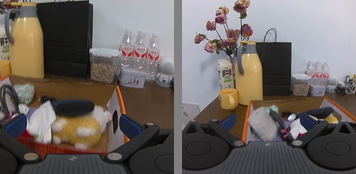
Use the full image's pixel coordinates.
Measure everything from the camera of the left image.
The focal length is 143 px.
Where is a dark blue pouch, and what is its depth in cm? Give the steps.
Position in the image: (74, 106)
Edge pixels: (53, 108), (94, 107)
Apparent span = √((94 - 53)² + (108 - 107)²) = 41 px
True span ≈ 7.5 cm
Depth = focal length × true span / apparent span = 143 × 7.5 / 41 = 26.2 cm
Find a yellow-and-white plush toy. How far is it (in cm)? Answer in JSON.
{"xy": [79, 127], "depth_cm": 23.5}
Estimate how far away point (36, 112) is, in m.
0.295
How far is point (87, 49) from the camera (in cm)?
56.6
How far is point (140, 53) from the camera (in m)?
0.570
